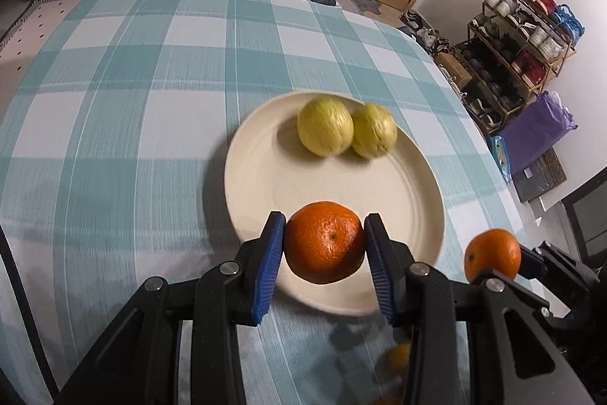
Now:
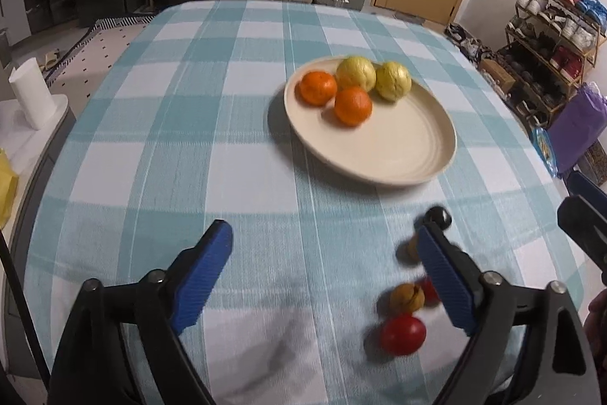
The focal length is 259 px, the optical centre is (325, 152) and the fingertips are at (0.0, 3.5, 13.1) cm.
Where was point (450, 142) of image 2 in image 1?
[437, 214]
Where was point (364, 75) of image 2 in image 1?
[340, 134]
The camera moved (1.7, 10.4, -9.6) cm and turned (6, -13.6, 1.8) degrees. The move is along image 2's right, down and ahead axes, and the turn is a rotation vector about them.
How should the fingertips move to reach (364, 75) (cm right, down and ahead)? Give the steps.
In image 1: (340, 134)
Lens distortion: small
Corrected for the turn = (340, 134) rotated by (-6, 13.6, -1.8) degrees = (404, 160)
Parallax in y = 160 - 75 = 85 px
Pixels from centre = 160 - 152 = 8 px
Depth = (focal length * move down - pixels from centre * move ahead) / parallax = (259 * 10.4 - 8 * (-9.6)) / 85 = (2693.6 - (-76.8)) / 85 = 2770.4 / 85 = 32.6 cm
Right of the camera ~ 5.1 cm
Down from the camera ~ -10.0 cm
Offset = (right, down, depth) - fingertips = (5.1, -10.0, 32.6) - (0.0, 3.5, 13.1) = (5.1, -13.5, 19.5) cm
Would closing now pinch that exact spot? no
